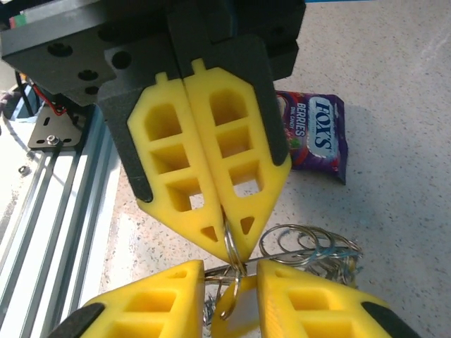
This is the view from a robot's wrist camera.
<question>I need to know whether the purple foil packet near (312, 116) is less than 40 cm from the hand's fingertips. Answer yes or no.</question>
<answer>yes</answer>
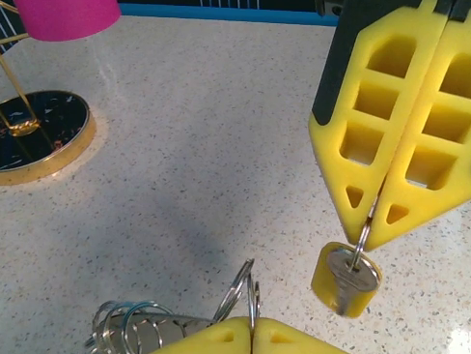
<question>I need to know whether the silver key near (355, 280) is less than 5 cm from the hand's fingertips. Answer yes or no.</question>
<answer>yes</answer>
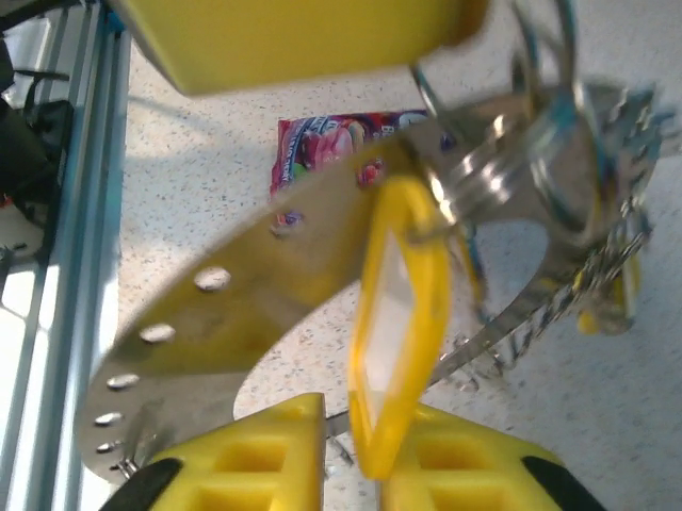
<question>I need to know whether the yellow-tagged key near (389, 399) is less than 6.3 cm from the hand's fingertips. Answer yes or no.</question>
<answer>yes</answer>
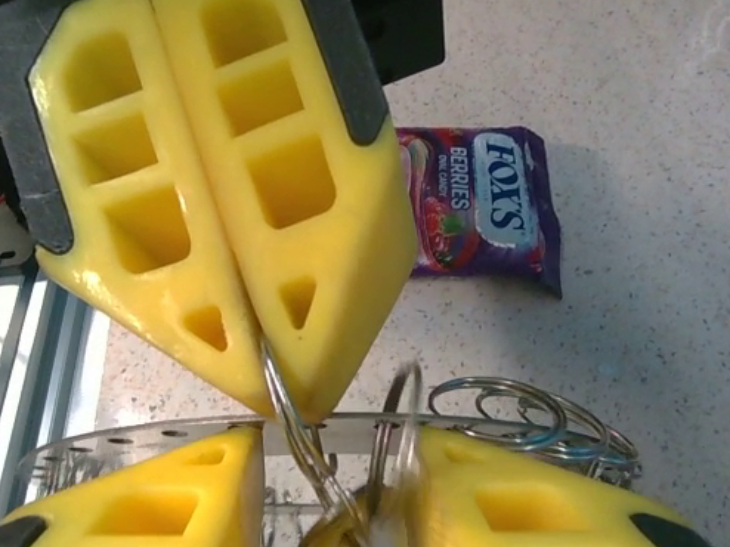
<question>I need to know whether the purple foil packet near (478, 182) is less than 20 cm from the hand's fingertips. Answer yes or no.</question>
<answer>no</answer>
